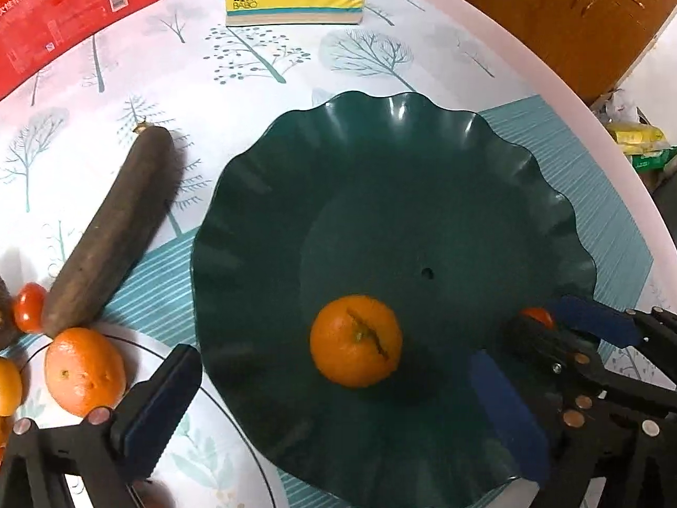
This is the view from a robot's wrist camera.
Query: Comparing the orange at [355, 340] with the dark green scalloped bowl at [386, 111], which is smaller in real life?
Result: the orange
Query: quick one: does the orange at [355, 340] move right or left to get to the dark cucumber?
Result: left
Query: Toward the dark cucumber, does the white leaf-patterned plate at [228, 504] need to move up or down in the image?
Result: up
